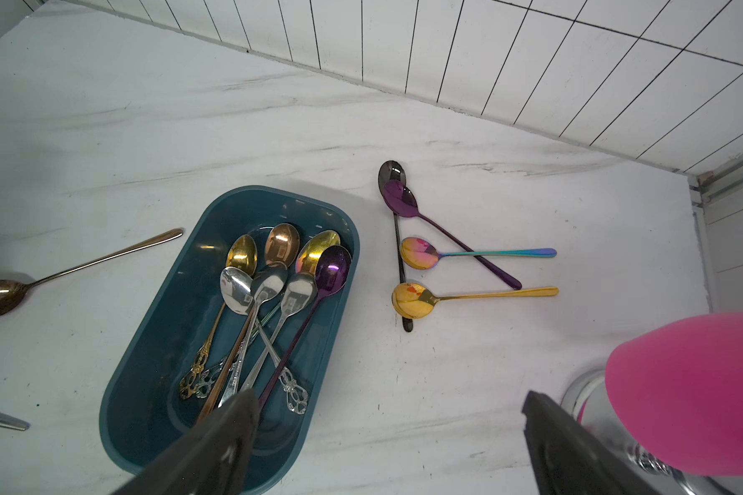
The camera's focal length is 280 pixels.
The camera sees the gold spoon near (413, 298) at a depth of thirty-one centimetres.
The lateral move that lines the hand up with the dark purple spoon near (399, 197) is one centimetre to the right.
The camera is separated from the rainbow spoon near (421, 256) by thirty-three centimetres.
